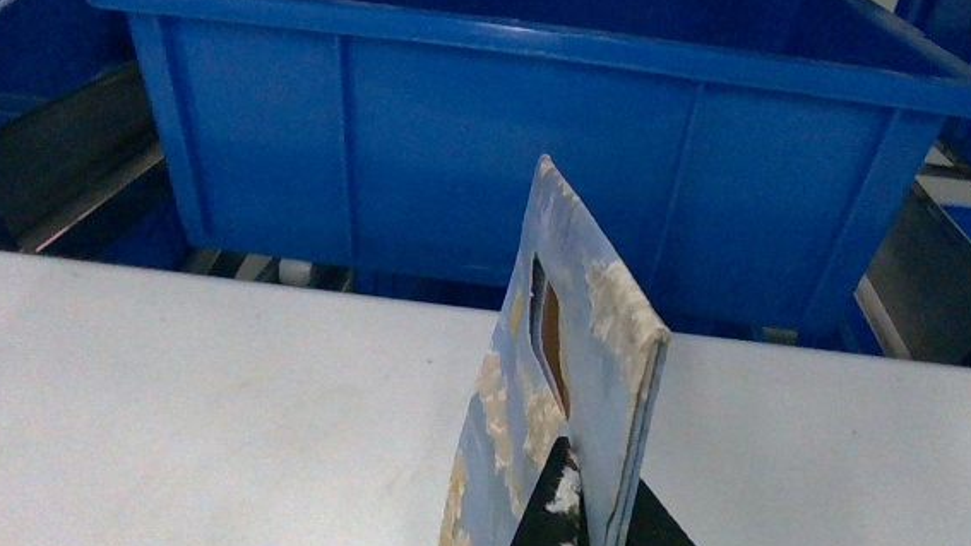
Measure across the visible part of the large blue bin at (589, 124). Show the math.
Real span ≈ 43.2 cm
Endpoints: (142, 67), (916, 166)
Span in the image = √((916 − 142)² + (166 − 67)²) = 780 px
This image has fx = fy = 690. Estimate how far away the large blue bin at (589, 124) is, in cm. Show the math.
Depth = focal length × real span / span in the image = 690 × 43.2 / 780 = 38.2 cm
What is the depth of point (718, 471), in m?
0.316
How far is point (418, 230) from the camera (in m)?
0.428
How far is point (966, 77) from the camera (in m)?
0.345
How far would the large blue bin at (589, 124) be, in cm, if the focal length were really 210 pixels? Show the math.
Depth = focal length × real span / span in the image = 210 × 43.2 / 780 = 11.6 cm
